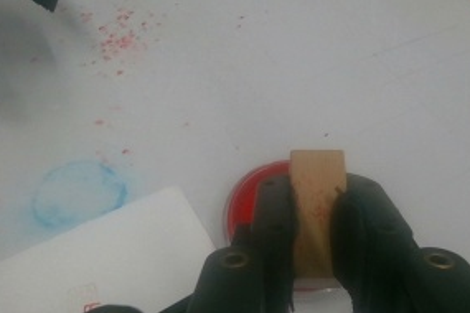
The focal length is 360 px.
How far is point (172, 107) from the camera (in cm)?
23.8
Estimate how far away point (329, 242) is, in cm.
9.7
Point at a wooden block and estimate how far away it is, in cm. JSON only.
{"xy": [317, 165], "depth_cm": 10.6}
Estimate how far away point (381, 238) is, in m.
0.078
